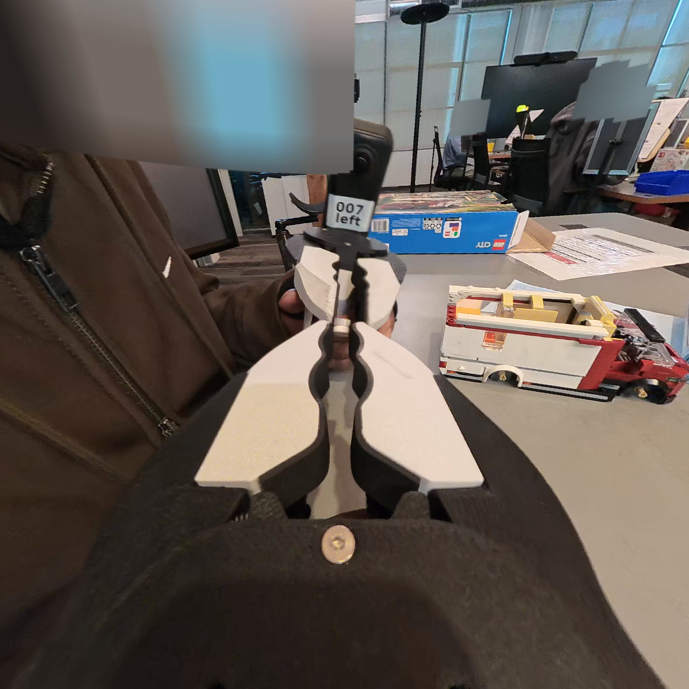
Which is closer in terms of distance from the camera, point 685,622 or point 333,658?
point 333,658

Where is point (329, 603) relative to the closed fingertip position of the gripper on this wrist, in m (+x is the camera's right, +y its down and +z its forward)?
(-0.001, 0.047, -0.101)

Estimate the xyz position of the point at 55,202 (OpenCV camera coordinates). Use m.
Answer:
(-0.159, -0.079, 0.160)

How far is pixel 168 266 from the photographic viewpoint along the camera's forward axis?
245 millimetres

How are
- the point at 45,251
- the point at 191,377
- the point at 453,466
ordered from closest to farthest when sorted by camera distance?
the point at 453,466 → the point at 45,251 → the point at 191,377

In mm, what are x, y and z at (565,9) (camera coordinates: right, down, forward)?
(3678, -5579, 4814)

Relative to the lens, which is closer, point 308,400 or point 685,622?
point 308,400

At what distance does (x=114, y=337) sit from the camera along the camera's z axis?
0.183 metres

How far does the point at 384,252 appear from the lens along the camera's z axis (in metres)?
0.237

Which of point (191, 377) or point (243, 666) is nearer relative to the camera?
point (243, 666)

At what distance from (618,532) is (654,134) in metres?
3.422

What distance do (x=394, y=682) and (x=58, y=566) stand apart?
17.3 cm

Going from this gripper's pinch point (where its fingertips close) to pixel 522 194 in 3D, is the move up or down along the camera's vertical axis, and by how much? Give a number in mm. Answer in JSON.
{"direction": "up", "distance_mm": 1167}

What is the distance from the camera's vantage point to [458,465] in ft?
0.220

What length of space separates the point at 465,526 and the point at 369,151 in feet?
0.793

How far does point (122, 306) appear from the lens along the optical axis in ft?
0.638

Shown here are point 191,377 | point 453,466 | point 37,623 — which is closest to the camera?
point 453,466

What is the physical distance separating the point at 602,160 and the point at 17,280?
95.10 inches

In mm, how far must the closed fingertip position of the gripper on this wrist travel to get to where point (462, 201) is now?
551

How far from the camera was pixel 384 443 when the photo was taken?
7.2 centimetres

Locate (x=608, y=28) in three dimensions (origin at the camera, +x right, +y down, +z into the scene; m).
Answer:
(4.454, -5.318, 4.871)

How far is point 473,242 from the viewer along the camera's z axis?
54.0 centimetres

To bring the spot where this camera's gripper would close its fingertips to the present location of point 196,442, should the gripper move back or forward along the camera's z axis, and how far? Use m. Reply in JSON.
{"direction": "back", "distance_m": 0.072}

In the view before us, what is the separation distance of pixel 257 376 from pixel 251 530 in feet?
0.164

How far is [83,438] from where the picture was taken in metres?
0.148

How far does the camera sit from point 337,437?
0.761 feet

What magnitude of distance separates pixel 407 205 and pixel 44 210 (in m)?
0.560
